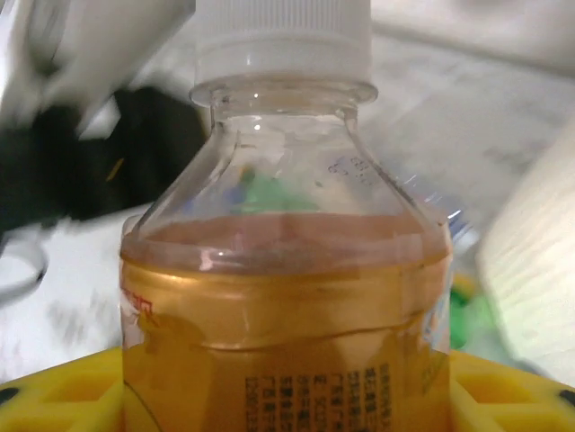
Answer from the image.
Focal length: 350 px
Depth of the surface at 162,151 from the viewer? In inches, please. Around 7.1 in
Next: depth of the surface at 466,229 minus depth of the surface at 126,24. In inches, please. Around -10.3 in
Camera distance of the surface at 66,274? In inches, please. Around 17.0 in
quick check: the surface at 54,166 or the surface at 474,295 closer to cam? The surface at 54,166
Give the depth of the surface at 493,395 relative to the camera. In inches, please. Around 2.8 in
